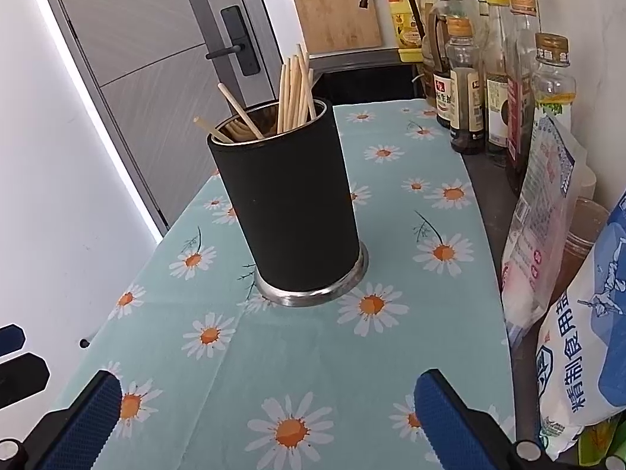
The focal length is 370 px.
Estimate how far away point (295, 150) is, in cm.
25.1
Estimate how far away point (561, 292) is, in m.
0.204
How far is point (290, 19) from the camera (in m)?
1.009
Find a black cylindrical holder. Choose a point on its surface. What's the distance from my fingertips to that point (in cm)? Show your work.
Where the fingertips would meet: at (269, 375), depth ≈ 12.9 cm
Black cylindrical holder: at (287, 184), depth ≈ 26.6 cm
Forward = object depth − fingertip depth = 26.6 − 12.9 = 13.7 cm
Right of the fingertips ≈ 1.5 cm
Down from the fingertips ≈ -10.3 cm
Total distance = √(forward² + right² + down²) = √(13.7² + 1.5² + (-10.3)²) = 17.2 cm
